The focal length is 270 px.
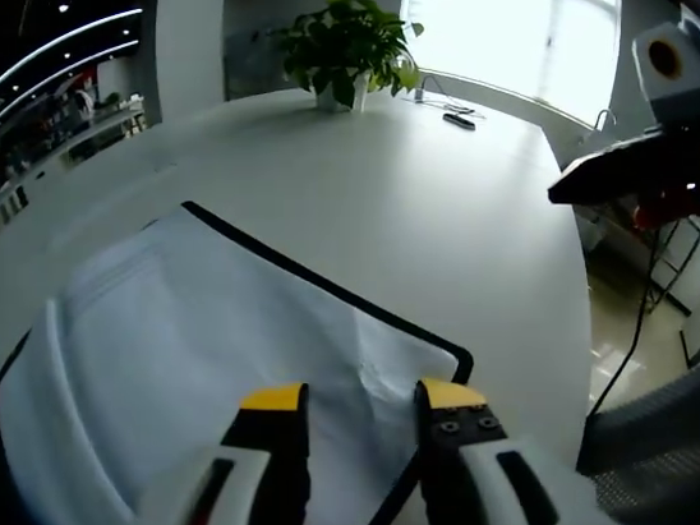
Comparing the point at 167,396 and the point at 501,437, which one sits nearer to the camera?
the point at 501,437

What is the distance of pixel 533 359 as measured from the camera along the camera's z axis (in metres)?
0.140

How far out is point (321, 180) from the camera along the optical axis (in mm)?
305

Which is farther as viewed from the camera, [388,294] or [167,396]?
[388,294]

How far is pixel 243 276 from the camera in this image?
0.177 m

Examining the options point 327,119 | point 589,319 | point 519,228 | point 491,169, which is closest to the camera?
point 589,319

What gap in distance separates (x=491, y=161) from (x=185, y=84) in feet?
9.178

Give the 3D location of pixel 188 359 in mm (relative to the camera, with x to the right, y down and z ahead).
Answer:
(-91, 54, 124)

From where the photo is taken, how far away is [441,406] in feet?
0.267

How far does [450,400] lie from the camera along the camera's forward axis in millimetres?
85

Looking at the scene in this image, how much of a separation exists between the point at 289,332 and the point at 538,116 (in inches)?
87.88

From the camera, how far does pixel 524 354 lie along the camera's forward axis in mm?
143

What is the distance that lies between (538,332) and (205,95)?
3095 mm

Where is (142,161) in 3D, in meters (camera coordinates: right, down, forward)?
(-0.426, -0.203, 0.399)

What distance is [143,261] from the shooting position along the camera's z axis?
0.181 m

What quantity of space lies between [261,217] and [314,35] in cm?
57.4

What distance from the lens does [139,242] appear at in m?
0.201

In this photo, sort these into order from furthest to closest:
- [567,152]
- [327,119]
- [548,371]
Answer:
1. [567,152]
2. [327,119]
3. [548,371]

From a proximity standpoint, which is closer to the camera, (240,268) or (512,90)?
(240,268)

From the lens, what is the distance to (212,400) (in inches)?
4.31

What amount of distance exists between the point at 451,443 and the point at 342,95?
2.113 feet

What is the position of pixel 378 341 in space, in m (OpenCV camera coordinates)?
(0.015, 0.043, 0.140)

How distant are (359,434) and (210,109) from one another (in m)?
1.084
